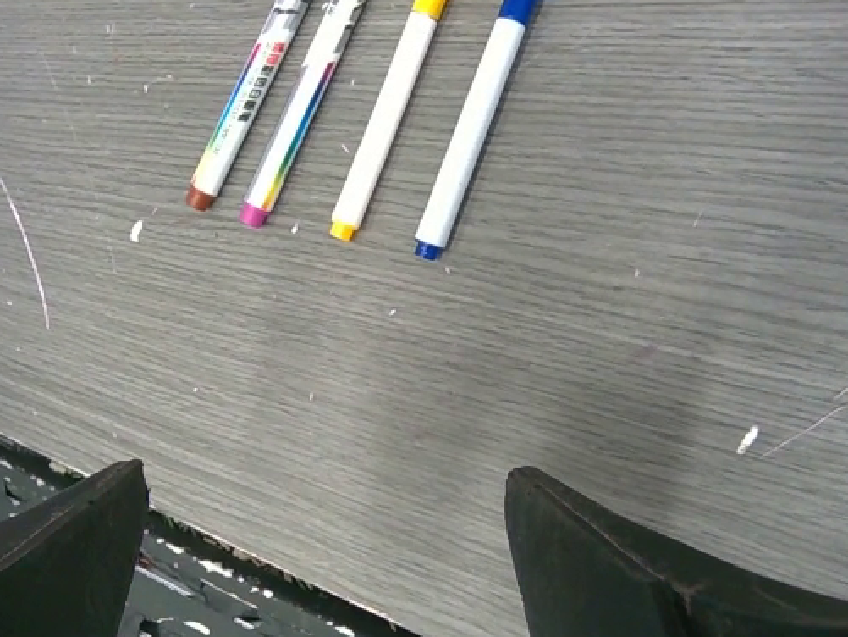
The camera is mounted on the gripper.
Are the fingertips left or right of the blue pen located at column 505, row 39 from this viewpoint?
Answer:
Left
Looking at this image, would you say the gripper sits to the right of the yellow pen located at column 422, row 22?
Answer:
No
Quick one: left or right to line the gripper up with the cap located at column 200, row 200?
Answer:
Left
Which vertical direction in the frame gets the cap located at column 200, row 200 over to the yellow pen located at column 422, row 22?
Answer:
Up
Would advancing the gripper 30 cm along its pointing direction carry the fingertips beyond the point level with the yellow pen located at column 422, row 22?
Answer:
Yes
